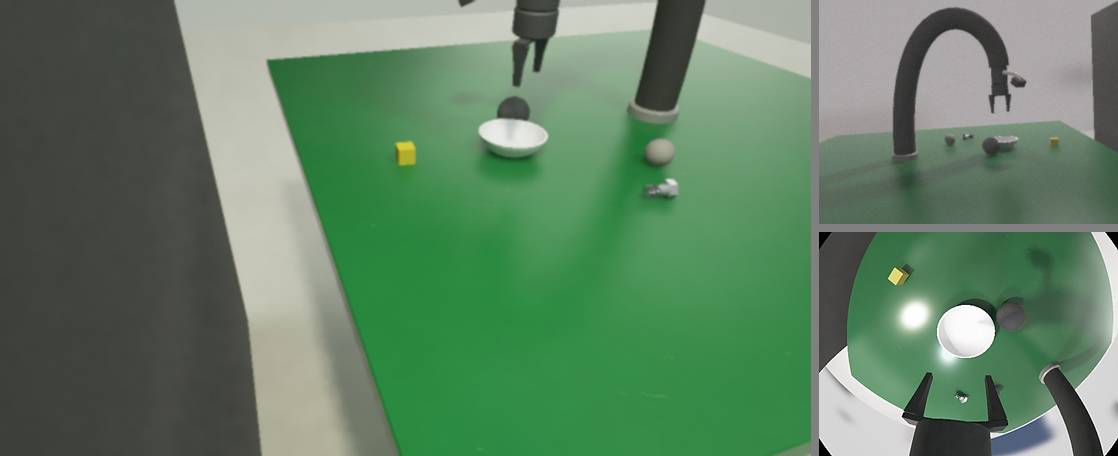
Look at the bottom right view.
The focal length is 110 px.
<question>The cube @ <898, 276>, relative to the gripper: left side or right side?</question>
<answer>left</answer>
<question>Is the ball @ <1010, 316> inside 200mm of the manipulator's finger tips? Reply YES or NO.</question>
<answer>YES</answer>
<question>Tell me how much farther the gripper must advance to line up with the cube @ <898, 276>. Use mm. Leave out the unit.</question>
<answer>95</answer>
